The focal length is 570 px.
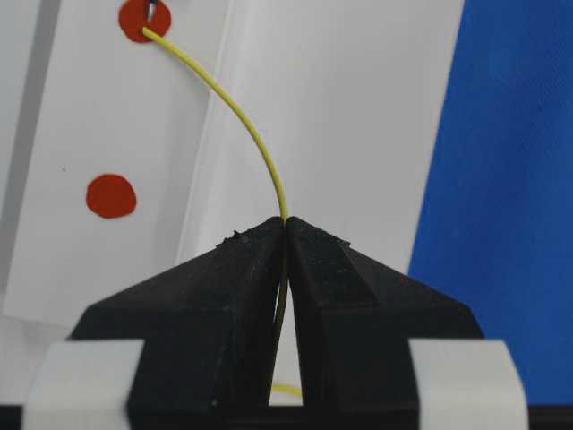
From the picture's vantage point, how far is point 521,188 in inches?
9.05

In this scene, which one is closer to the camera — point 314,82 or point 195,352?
point 195,352

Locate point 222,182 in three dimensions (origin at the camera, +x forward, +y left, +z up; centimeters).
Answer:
(21.5, 2.0, 1.1)

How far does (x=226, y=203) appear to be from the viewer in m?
0.216

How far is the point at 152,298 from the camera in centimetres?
8.1

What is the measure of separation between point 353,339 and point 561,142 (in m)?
0.195

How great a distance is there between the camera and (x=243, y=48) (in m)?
0.209

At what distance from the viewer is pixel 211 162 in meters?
0.212

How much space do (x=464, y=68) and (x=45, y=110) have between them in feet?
0.515

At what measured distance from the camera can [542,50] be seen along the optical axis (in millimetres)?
226

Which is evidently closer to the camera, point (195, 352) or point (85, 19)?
point (195, 352)

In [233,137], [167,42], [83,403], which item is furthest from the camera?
[233,137]

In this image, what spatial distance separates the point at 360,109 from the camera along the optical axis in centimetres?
21.6

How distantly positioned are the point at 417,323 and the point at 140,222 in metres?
0.138

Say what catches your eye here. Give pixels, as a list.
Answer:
- solder [259, 141]

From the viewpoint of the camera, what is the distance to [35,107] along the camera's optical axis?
196 millimetres

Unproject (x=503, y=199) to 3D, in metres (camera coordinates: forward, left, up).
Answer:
(0.230, -0.092, 0.005)
